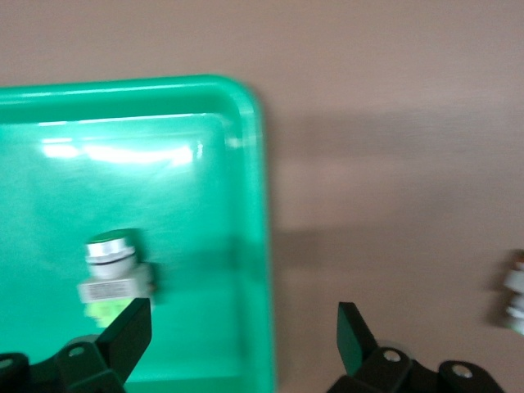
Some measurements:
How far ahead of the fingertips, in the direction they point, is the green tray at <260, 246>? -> ~5.3 cm.
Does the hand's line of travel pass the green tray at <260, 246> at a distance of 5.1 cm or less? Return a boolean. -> True
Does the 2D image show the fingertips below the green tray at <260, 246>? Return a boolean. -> True.
